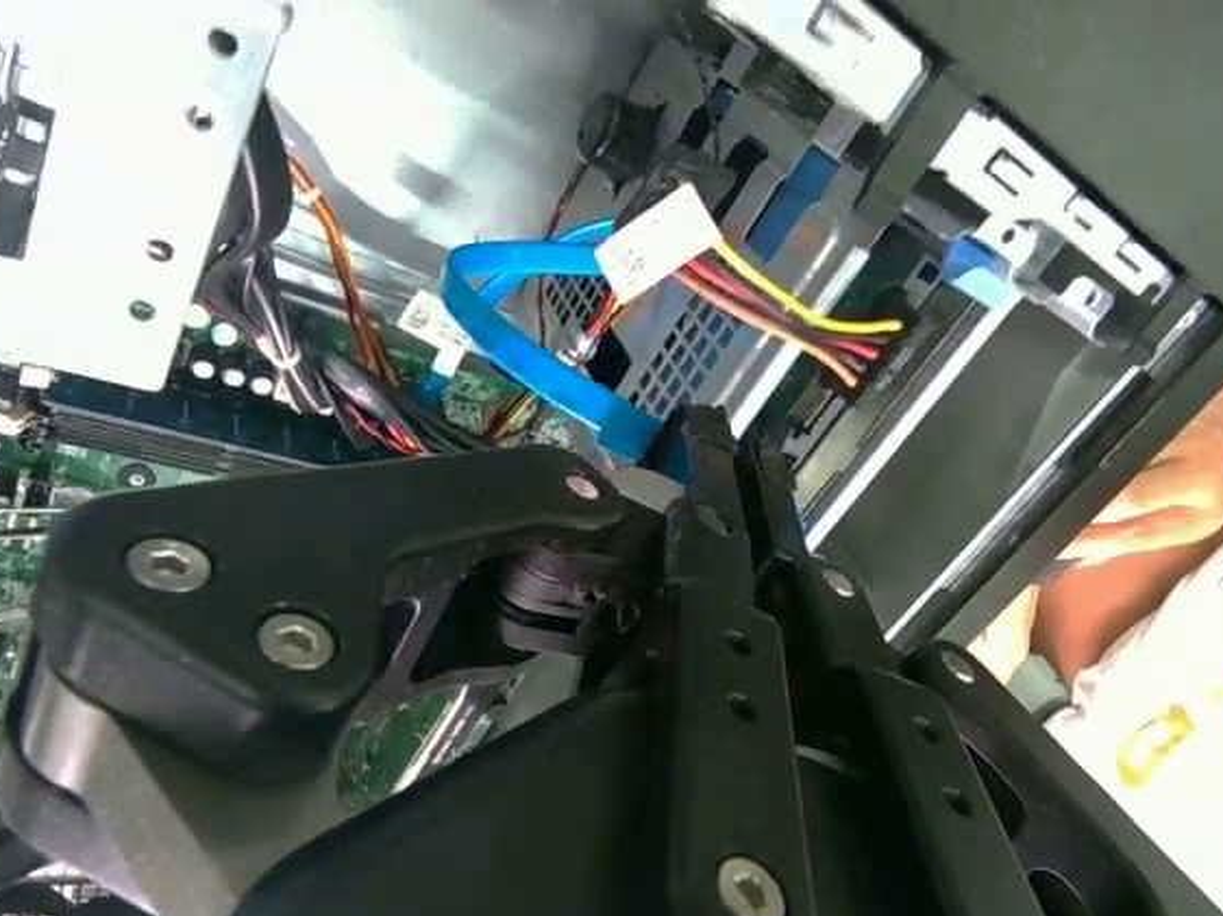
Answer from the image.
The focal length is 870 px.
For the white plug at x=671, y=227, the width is 13 mm.
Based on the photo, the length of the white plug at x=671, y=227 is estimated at 24 mm.
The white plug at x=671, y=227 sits 172 mm from the camera.
